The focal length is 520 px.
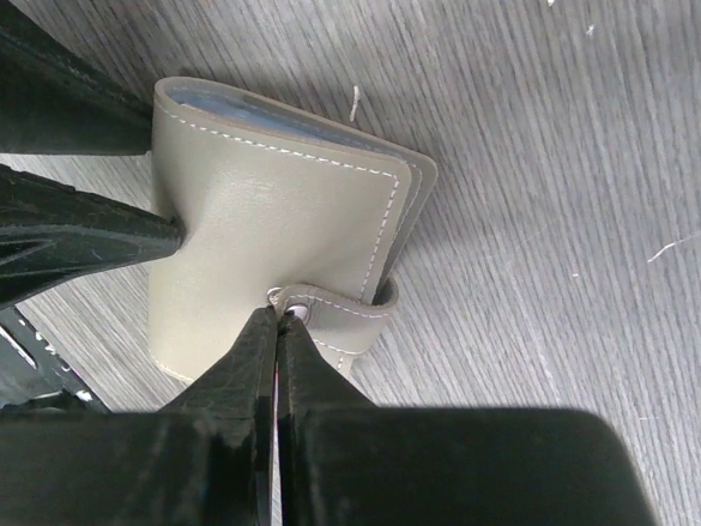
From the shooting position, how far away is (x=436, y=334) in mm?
186

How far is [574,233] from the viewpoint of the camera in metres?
0.16

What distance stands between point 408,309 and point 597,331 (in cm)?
5.9

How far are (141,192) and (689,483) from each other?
228 millimetres

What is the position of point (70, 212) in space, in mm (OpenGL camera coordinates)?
(-60, 11, -105)

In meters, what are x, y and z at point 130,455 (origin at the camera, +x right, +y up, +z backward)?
(-0.014, -0.012, -0.031)

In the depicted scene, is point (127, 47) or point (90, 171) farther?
point (90, 171)

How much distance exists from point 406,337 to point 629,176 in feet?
0.28

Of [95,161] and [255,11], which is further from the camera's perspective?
[95,161]

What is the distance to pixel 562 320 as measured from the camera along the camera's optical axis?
0.17 m

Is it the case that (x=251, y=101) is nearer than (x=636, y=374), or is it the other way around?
(x=251, y=101)

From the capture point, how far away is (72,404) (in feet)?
0.81

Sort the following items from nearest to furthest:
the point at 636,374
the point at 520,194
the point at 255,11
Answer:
1. the point at 255,11
2. the point at 520,194
3. the point at 636,374

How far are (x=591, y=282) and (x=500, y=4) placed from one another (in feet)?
0.28

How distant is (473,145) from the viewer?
144 millimetres

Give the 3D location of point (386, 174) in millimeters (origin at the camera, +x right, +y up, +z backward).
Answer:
(8, 20, -119)

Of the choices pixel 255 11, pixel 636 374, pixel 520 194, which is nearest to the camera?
pixel 255 11

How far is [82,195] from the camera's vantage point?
10.9cm

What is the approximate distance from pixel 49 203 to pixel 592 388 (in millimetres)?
179

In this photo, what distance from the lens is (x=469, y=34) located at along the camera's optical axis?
128mm

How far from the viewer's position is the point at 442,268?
16.9 centimetres

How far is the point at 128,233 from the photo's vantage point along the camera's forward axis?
0.12 meters

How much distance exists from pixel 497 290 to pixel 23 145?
148 millimetres
